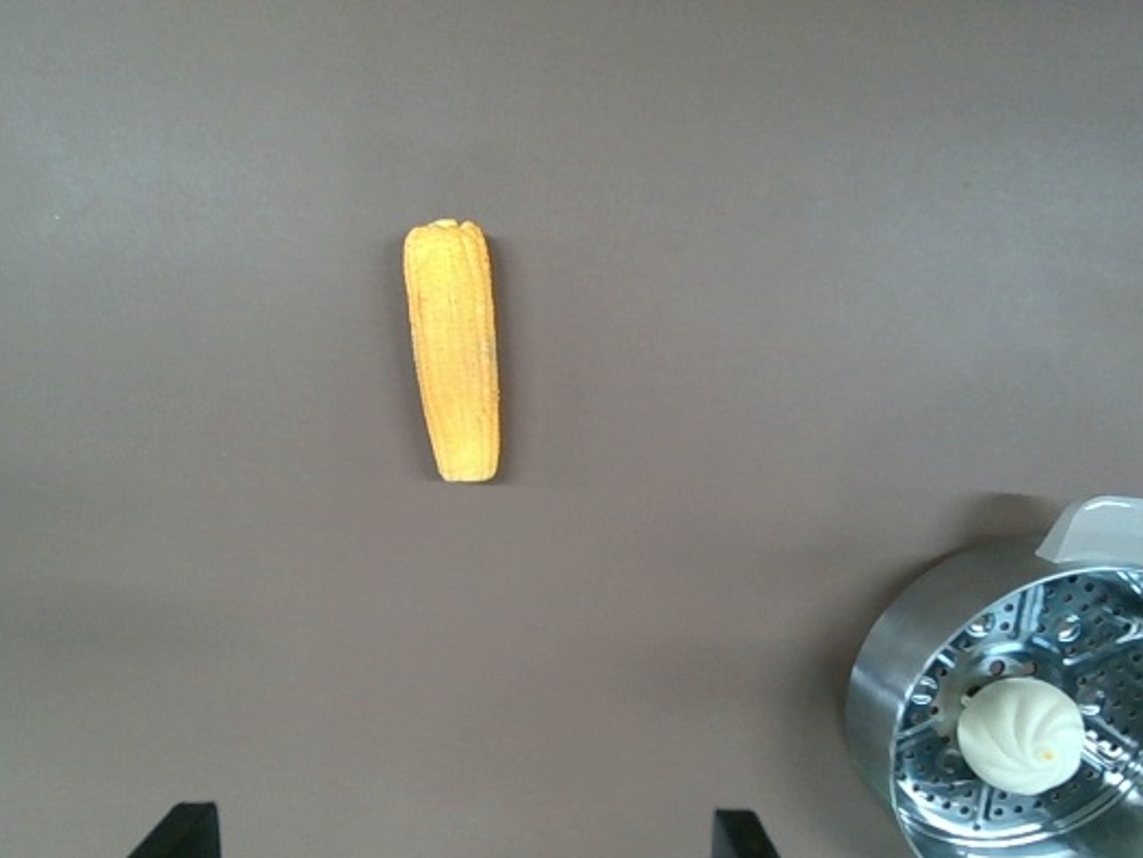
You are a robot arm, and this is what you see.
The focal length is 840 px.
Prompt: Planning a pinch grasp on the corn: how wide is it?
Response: 1.9 in

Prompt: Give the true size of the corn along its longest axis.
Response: 6.0 in

